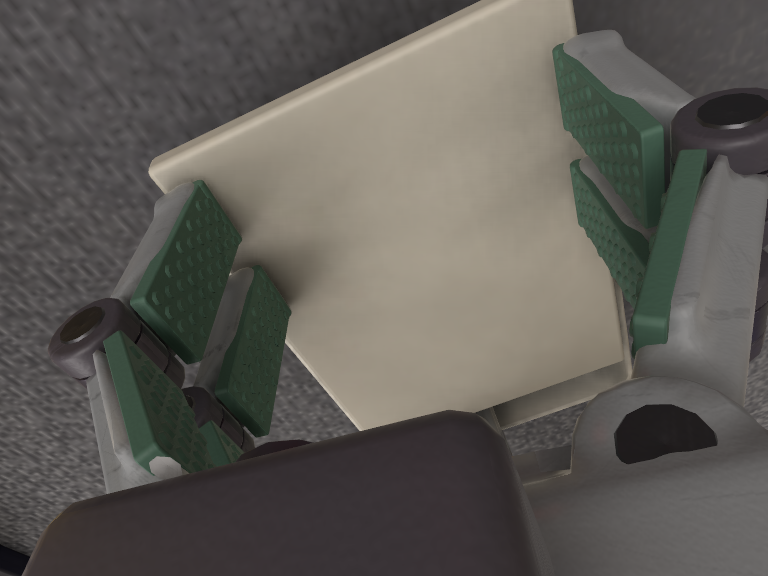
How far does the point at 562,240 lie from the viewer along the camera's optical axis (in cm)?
16.6

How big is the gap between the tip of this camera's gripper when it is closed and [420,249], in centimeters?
2.7

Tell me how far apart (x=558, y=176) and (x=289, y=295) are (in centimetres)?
8.7

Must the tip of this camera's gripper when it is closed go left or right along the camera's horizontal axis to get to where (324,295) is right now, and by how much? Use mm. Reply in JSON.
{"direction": "left", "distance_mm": 23}

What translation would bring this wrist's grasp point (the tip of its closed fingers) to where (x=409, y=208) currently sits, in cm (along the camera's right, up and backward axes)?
(0.3, 0.5, -1.5)

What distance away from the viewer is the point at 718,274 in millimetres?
64

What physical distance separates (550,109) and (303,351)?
0.11 metres

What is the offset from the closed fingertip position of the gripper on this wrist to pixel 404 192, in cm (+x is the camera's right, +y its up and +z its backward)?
(0.1, 0.9, -1.2)

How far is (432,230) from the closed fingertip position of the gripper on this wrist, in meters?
0.02

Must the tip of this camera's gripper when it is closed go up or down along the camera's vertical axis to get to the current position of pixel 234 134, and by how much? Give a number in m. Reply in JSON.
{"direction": "up", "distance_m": 0.020}

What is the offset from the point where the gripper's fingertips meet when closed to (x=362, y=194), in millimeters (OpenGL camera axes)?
(-10, 9, -10)

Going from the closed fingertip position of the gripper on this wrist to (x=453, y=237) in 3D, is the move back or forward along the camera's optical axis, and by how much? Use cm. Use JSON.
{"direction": "forward", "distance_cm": 2.4}

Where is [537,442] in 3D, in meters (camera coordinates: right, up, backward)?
(0.104, -0.104, -0.358)

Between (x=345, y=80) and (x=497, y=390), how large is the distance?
13.8 cm

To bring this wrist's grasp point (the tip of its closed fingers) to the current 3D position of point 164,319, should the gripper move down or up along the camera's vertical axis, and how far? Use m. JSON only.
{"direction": "down", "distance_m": 0.023}

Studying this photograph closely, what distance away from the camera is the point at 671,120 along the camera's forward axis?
0.09m

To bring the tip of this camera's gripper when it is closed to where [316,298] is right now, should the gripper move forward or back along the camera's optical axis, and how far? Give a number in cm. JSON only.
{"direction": "forward", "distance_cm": 3.3}

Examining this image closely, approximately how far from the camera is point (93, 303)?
0.344 ft

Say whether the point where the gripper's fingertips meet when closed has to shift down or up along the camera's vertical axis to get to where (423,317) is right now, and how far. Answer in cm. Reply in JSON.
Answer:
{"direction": "down", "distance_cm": 2.7}

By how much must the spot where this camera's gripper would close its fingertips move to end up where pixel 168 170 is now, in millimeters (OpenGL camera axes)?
(-59, 12, 2)
